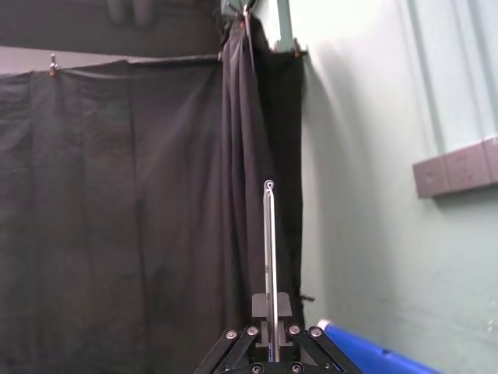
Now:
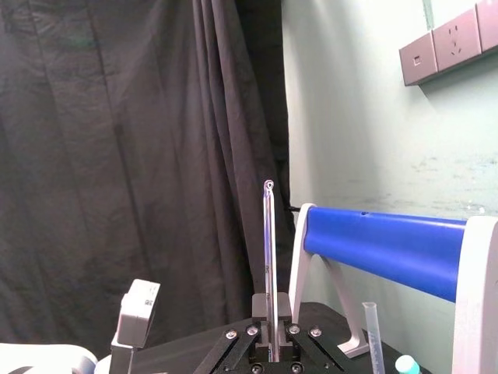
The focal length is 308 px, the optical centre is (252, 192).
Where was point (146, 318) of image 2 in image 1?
out of view
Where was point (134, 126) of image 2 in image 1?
[155, 204]
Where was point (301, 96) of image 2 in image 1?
[316, 186]
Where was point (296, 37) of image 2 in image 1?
[314, 133]
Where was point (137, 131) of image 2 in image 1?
[157, 209]
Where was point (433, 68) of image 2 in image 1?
[445, 187]
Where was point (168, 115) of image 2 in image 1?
[188, 196]
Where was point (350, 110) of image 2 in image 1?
[364, 208]
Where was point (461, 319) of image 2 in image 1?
out of view
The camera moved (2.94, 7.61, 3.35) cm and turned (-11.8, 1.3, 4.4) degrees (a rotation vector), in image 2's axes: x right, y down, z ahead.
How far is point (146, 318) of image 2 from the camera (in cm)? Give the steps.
In image 1: out of view, so can't triangulate
Estimated depth: about 24.3 cm
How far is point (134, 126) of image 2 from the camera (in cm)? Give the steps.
In image 1: (155, 204)
Lens distortion: small
Without the rotation = (155, 204) rotated by (11.8, -1.3, -4.4) degrees = (145, 148)
Shift in y = 148 - 126 = 22 px
Pixels from centre = 148 - 192 = -44 px
Depth = (focal length * move down - pixels from centre * move ahead) / shift = (308 * 7.61 - (-44) * 3.35) / 22 = (2343.88 - (-147.4)) / 22 = 2491.28 / 22 = 113.2 cm
